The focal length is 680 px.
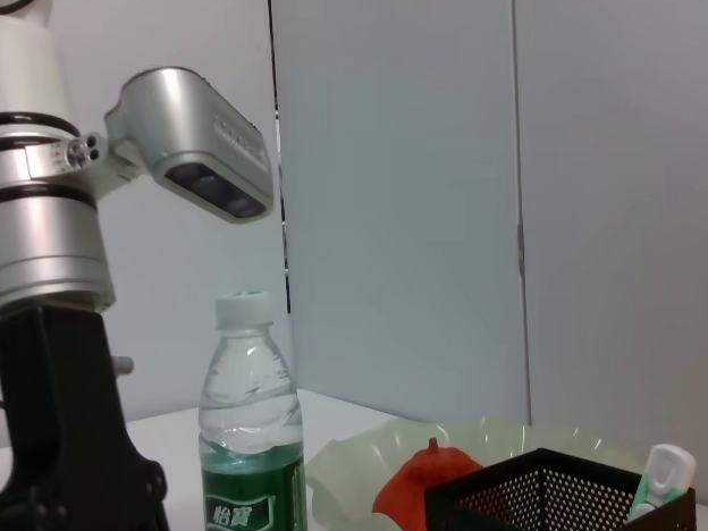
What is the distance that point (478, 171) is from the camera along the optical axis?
2.154ft

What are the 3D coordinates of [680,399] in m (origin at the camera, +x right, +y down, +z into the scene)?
(0.244, 0.101, 0.517)

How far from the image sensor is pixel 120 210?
0.83 m

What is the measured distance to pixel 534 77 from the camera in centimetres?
59.6

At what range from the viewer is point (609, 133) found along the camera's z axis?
543mm

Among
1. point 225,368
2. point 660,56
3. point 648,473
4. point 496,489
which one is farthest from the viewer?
point 660,56

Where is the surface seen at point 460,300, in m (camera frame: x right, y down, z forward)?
(0.107, 0.035, 0.689)

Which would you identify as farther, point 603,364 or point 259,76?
point 259,76

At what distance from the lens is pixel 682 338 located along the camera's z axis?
1.678 feet

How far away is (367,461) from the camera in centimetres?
50.2

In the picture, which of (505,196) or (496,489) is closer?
(496,489)

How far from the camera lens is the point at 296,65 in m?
0.89

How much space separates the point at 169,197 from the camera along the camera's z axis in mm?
863

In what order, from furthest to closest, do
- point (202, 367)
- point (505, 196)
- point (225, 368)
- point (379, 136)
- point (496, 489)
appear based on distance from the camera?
point (202, 367) → point (379, 136) → point (505, 196) → point (225, 368) → point (496, 489)

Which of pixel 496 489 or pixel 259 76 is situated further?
pixel 259 76

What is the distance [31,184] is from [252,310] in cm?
13.7

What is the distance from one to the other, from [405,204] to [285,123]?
10.41 inches

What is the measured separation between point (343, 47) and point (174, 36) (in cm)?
21.9

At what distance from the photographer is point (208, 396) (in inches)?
15.32

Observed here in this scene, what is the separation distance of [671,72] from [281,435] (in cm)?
37.7

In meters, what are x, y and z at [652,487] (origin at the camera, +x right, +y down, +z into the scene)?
(0.109, 0.081, 0.251)

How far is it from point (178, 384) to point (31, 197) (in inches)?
24.34

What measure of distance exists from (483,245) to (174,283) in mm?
411
